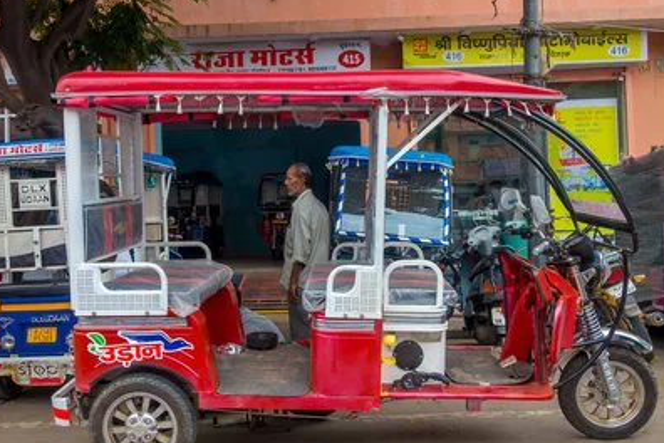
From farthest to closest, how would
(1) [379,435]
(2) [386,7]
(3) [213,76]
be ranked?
(2) [386,7] → (1) [379,435] → (3) [213,76]

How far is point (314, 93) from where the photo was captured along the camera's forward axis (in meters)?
4.98

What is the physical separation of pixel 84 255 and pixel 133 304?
434 mm

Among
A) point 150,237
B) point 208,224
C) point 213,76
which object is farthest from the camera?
point 208,224

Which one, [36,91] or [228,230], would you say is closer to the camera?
[36,91]

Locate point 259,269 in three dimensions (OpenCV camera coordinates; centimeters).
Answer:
(-121, 79, 1413)

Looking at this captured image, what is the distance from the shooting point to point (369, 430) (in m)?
6.07

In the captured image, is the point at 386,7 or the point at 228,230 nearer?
the point at 386,7

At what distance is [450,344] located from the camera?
20.8ft

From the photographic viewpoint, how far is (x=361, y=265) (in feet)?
16.9

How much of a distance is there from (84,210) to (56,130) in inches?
144

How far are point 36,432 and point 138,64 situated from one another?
489 centimetres

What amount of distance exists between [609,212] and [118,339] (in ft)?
11.1

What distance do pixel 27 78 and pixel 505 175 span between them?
23.2 feet

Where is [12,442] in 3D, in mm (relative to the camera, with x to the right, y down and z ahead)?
(-2257, 1558, 6001)

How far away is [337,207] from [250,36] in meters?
3.98

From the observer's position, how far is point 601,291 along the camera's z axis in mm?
5836

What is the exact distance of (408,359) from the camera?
16.7ft

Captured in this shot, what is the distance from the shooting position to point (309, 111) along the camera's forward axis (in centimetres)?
588

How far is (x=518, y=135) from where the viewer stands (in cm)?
555

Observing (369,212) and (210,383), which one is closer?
(210,383)

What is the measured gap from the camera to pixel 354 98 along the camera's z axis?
5004 millimetres

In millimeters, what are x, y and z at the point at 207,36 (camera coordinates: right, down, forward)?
(-1750, -2595, 11908)
